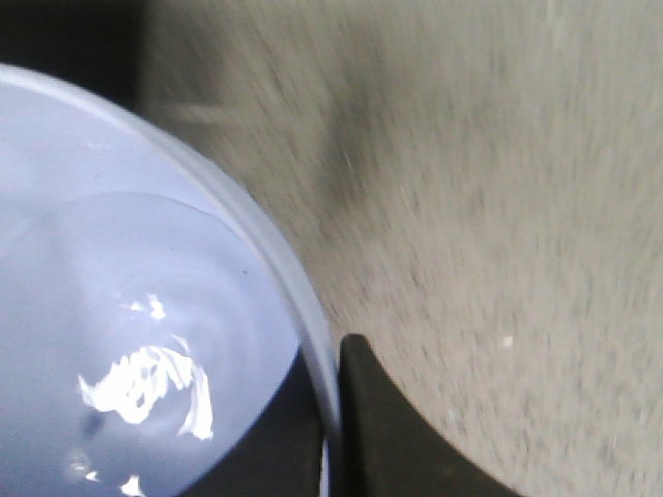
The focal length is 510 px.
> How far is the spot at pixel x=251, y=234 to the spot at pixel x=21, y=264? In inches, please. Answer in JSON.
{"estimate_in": 2.7}
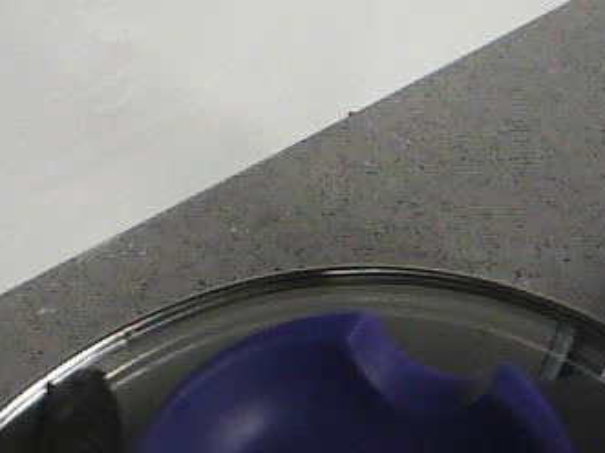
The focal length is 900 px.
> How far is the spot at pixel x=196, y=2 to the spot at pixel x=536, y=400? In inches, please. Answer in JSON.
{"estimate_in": 12.3}
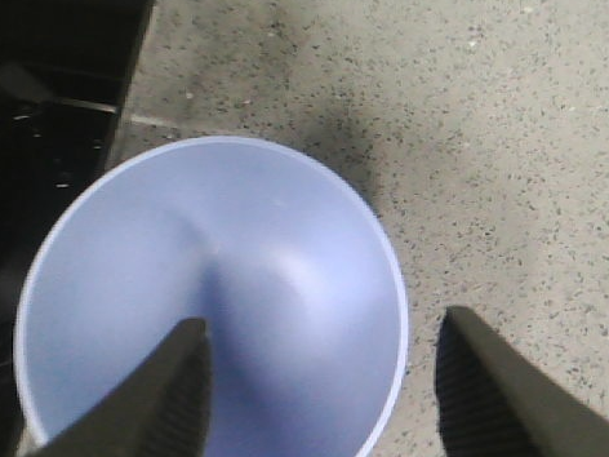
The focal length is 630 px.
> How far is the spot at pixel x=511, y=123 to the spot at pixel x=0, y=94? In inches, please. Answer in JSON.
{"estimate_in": 10.8}
